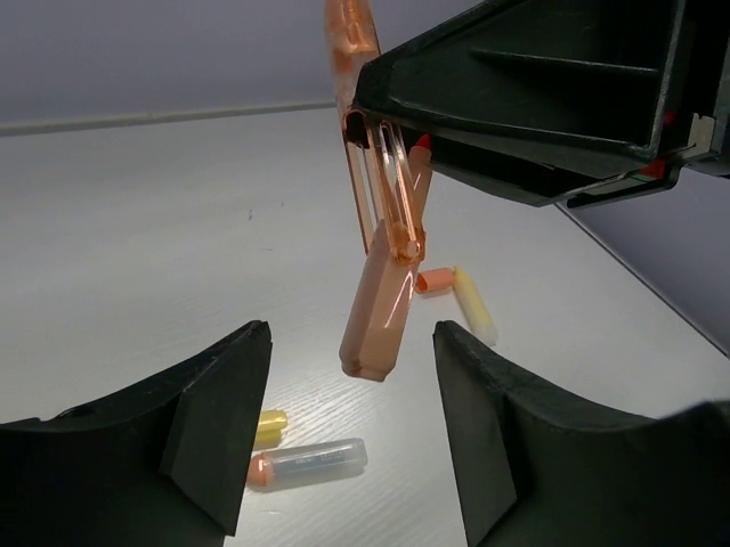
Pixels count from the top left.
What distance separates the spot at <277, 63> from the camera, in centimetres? 64.3
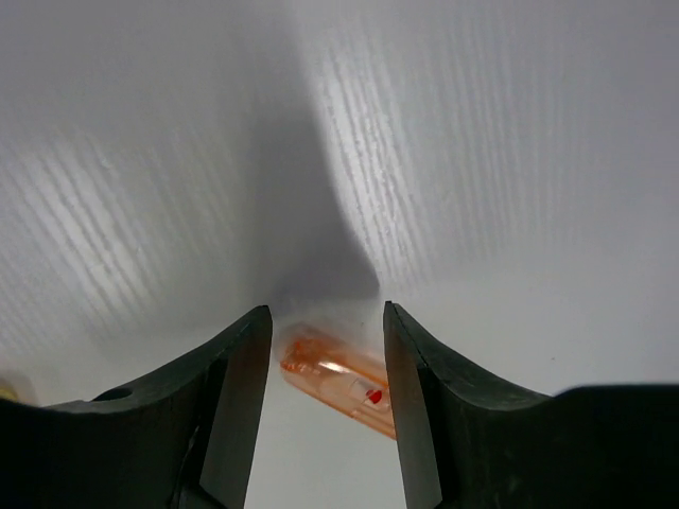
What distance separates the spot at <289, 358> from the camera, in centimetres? 16.2
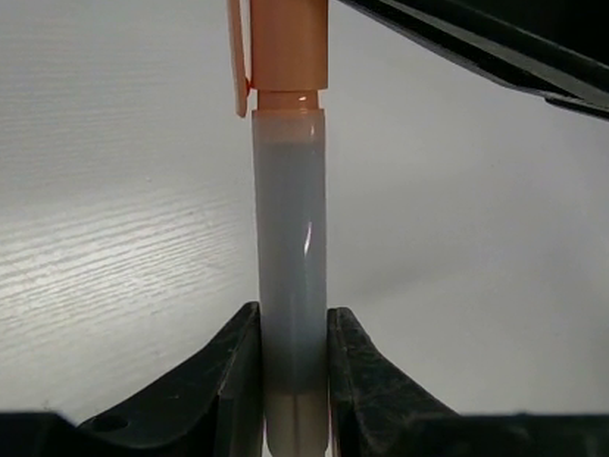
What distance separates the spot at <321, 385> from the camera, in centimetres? 9.0
